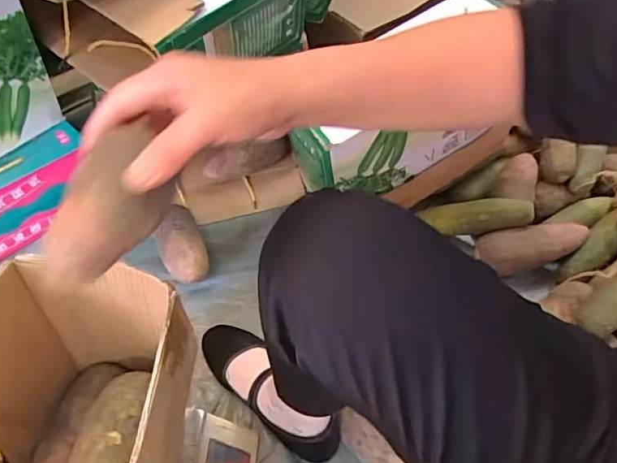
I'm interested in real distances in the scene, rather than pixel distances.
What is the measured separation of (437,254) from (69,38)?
648 mm

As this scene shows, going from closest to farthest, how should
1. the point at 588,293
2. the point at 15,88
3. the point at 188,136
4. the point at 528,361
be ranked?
1. the point at 188,136
2. the point at 528,361
3. the point at 15,88
4. the point at 588,293

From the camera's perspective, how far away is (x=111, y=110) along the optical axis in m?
0.299

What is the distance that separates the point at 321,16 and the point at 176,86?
2.232ft

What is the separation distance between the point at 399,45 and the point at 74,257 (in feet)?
0.819

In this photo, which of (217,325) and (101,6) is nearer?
(101,6)

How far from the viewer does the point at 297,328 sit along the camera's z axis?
0.335 m

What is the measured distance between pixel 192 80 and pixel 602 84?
0.237 m

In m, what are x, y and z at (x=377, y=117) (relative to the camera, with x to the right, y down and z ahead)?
(0.046, -0.078, 0.336)

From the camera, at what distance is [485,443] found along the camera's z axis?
1.139ft

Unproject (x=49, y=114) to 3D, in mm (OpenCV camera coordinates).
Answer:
(-430, -195, 775)

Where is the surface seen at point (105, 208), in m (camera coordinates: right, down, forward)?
(-0.119, -0.014, 0.277)

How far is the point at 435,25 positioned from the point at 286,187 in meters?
0.640

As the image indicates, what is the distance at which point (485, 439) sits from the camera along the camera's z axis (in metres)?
0.347

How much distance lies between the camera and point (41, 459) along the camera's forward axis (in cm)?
44.6

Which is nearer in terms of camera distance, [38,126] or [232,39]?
[232,39]

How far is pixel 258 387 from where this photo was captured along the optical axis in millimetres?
633

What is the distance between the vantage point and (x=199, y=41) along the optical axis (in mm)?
573

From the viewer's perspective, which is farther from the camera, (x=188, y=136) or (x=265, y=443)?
(x=265, y=443)

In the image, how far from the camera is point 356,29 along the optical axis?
1.078 meters

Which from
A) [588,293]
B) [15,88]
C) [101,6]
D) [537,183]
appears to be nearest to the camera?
[101,6]

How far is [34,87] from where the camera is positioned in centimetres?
73.4

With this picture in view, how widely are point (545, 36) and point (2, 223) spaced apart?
0.771 m
